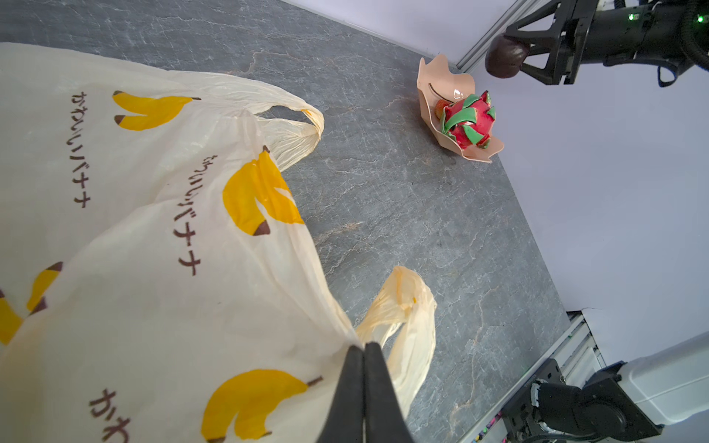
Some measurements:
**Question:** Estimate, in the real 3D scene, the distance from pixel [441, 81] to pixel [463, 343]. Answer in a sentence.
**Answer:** Pixel [441, 81] and pixel [463, 343] sit about 52.0 cm from each other.

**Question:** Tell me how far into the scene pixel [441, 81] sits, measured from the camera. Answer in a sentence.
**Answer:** The photo places pixel [441, 81] at a depth of 58.1 cm.

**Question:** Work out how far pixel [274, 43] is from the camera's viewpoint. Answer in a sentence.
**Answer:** Pixel [274, 43] appears at a camera distance of 40.7 cm.

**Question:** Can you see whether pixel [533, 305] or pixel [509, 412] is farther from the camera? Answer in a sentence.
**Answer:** In this photo, of pixel [533, 305] and pixel [509, 412], the more distant one is pixel [533, 305].

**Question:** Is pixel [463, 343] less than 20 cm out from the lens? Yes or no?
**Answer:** No

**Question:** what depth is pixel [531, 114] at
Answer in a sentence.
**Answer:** The camera is separated from pixel [531, 114] by 65.2 cm.

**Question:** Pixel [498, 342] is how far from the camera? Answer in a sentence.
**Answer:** Looking through the camera, pixel [498, 342] is about 43.9 cm away.

